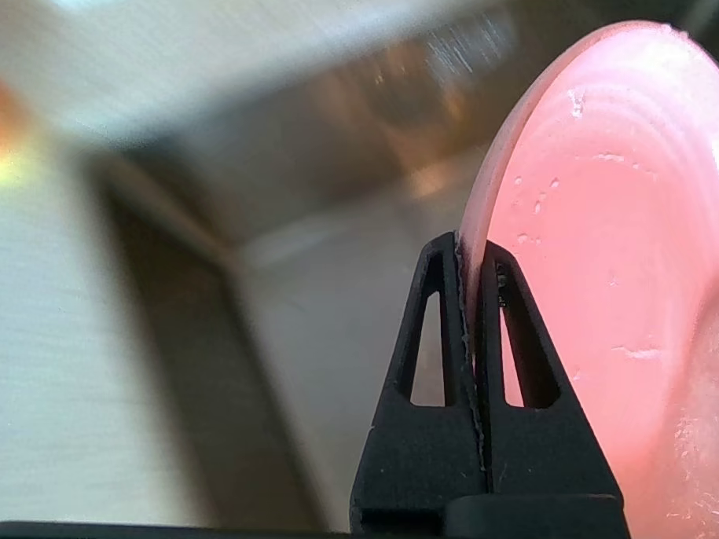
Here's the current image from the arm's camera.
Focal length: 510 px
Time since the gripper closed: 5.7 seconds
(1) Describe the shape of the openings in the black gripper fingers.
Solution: The openings are narrow and roughly triangular, tapering towards the fingertips.
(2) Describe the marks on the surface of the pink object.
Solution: It has small, shiny wet-looking droplets and streaks on it.
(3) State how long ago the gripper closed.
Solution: The gripper closed 5.7 seconds ago.
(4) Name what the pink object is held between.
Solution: the black gripper fingers
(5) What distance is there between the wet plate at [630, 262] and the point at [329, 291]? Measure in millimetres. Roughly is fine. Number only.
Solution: 326
